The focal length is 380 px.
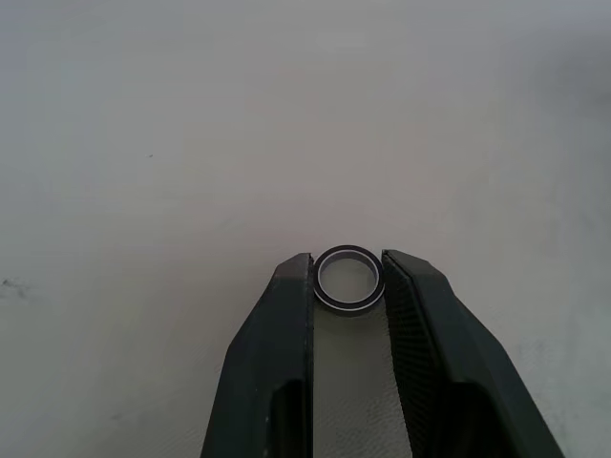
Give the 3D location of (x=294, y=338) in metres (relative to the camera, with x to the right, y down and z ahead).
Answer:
(-0.002, 0.019, 0.065)

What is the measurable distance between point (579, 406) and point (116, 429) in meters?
0.108

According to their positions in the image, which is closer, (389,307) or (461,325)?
(461,325)

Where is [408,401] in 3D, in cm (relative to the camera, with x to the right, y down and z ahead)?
(1.9, 3.3, 7.2)

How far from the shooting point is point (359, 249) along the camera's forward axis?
0.103 m

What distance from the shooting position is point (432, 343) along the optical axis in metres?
0.062

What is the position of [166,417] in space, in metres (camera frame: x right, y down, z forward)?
(-0.032, 0.042, 0.084)

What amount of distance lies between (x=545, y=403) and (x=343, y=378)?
0.050 meters

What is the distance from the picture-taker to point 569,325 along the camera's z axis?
10.1 centimetres

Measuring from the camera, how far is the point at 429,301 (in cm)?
7.0

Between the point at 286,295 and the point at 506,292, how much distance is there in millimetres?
69

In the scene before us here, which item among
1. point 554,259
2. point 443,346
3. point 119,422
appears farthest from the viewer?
point 554,259

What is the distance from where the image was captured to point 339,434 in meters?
0.076

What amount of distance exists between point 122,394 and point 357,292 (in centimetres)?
6.2

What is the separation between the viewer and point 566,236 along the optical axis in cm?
11.8

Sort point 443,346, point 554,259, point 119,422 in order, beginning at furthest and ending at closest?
1. point 554,259
2. point 119,422
3. point 443,346

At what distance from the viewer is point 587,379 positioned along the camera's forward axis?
0.093 metres

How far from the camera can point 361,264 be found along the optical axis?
10.5cm

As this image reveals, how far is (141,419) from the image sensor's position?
0.277 feet

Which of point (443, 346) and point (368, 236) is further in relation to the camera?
point (368, 236)

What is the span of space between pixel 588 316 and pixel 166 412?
0.368 ft

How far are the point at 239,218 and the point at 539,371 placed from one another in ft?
0.299

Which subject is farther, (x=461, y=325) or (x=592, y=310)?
(x=592, y=310)
